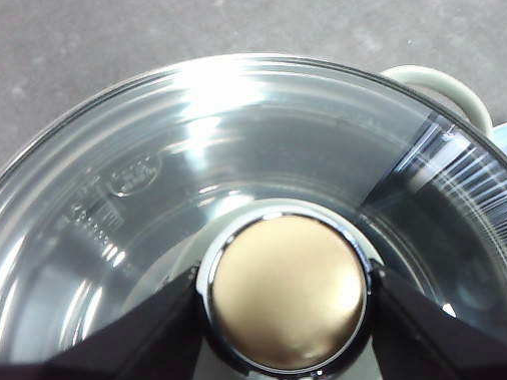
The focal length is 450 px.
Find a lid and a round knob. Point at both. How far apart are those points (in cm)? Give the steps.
Lid: at (119, 199), depth ≈ 20.6 cm
Round knob: at (289, 286), depth ≈ 10.5 cm
Gap across the image ≈ 7.8 cm
Depth gap = 20.6 - 10.5 = 10.1 cm
Total distance = sqrt(gap across the image^2 + depth gap^2) = sqrt(7.8^2 + 10.1^2) = 12.8 cm
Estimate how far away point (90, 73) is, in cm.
36.6
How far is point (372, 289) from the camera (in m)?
0.122
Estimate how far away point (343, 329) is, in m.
0.103
